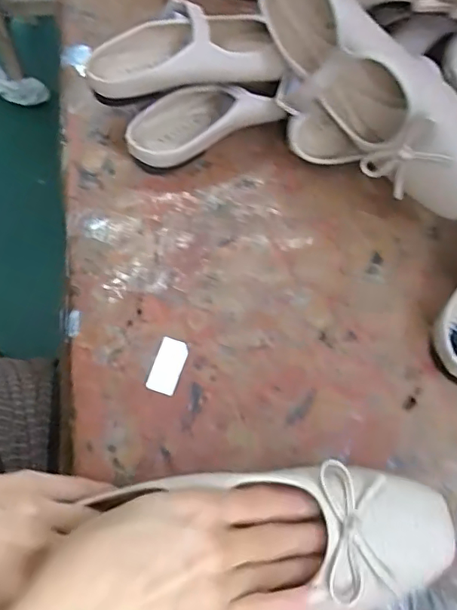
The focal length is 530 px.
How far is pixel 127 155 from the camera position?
47.4 centimetres

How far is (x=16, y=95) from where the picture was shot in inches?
54.28

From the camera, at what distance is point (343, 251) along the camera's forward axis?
439mm

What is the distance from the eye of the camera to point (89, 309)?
418mm

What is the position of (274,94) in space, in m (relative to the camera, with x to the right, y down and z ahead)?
(0.042, -0.189, 0.459)

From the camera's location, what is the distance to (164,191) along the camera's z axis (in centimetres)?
46.5

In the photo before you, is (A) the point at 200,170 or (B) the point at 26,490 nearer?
(B) the point at 26,490

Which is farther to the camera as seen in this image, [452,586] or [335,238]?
[335,238]

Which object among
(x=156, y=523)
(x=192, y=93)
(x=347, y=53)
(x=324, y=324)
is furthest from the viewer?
(x=192, y=93)

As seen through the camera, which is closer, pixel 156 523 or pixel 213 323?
pixel 156 523

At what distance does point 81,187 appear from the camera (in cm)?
46.3

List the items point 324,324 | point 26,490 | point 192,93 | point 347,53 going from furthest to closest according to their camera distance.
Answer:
point 192,93 > point 324,324 > point 347,53 > point 26,490

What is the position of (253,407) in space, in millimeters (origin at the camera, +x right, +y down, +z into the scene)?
(18, 73, 391)

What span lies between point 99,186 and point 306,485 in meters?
0.30

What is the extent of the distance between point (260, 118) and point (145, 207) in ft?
0.44

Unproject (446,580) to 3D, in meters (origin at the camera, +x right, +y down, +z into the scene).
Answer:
(0.136, 0.170, 0.346)

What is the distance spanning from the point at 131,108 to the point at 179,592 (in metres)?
0.41

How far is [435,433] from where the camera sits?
0.38m

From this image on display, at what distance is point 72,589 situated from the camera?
25.4cm

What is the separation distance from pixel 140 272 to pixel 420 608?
0.979 feet

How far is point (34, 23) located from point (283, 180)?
1.43m

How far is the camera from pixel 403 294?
0.42m
